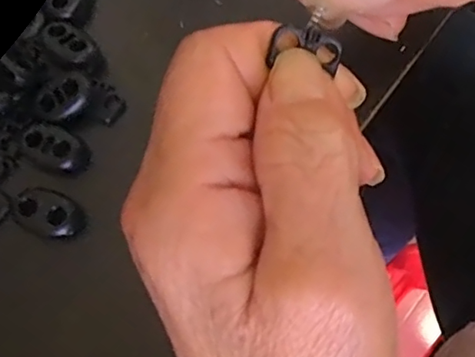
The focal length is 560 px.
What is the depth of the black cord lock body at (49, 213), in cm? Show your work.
Endpoints: (16, 198), (85, 227)
Real span ≈ 2.4 cm
Apparent span = √((85 − 16)² + (227 − 198)²) = 75 px
Distance from the camera = focal length × real span / apparent span = 560 × 2.4 / 75 = 17.9 cm
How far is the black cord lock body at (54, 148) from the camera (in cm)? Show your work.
Endpoints: (23, 131), (86, 167)
Real span ≈ 2.5 cm
Apparent span = √((86 − 23)² + (167 − 131)²) = 73 px
Distance from the camera = focal length × real span / apparent span = 560 × 2.5 / 73 = 19.2 cm
